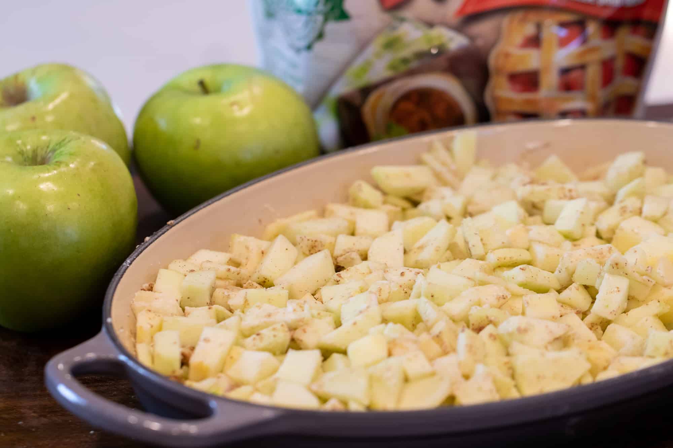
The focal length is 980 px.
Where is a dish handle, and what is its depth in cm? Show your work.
Pixel: (139, 420)
Edge pixels: (44, 372), (268, 432)
Size in the image = √((268 − 44)² + (432 − 372)²) = 232 px
True size ≈ 6.7 cm
Distance from the camera = focal length × true size / size in the image = 980 × 6.7 / 232 = 28.3 cm
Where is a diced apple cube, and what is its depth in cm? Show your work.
Pixel: (548, 370)
Edge pixels: (514, 377), (590, 364)
Size in the image = √((590 − 514)² + (377 − 364)²) = 77 px
True size ≈ 2.4 cm
Distance from the camera = focal length × true size / size in the image = 980 × 2.4 / 77 = 30.5 cm
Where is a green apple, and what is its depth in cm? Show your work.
Pixel: (219, 133)
Edge pixels: (136, 157), (308, 108)
Size in the image = √((308 − 136)² + (157 − 108)²) = 179 px
True size ≈ 8.2 cm
Distance from the camera = focal length × true size / size in the image = 980 × 8.2 / 179 = 44.9 cm
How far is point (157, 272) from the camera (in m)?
0.365
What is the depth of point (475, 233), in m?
0.382
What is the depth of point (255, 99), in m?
0.455
